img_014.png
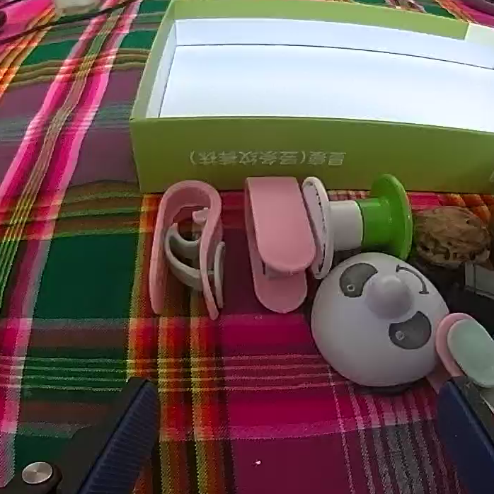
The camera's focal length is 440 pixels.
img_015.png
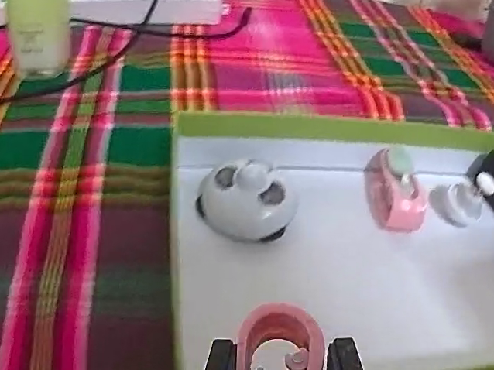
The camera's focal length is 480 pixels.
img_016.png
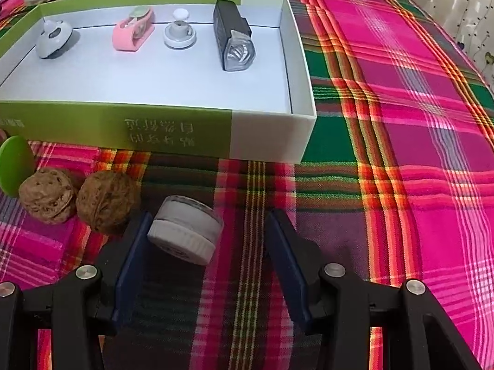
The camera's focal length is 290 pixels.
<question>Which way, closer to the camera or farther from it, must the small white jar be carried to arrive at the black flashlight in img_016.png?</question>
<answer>farther</answer>
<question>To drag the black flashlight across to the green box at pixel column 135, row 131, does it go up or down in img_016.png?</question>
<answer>down</answer>
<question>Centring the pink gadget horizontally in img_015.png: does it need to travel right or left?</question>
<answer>left</answer>
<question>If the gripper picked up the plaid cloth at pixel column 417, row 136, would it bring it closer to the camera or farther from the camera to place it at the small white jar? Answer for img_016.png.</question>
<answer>closer</answer>
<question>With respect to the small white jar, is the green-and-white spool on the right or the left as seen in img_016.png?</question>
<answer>left</answer>
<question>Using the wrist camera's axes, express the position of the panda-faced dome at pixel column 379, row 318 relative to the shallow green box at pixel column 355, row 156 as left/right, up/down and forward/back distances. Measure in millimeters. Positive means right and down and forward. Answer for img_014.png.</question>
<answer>1, 58, -41</answer>
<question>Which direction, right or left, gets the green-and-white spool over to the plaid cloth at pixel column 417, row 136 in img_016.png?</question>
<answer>right</answer>
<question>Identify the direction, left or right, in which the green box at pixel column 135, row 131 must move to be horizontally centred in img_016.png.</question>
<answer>right</answer>
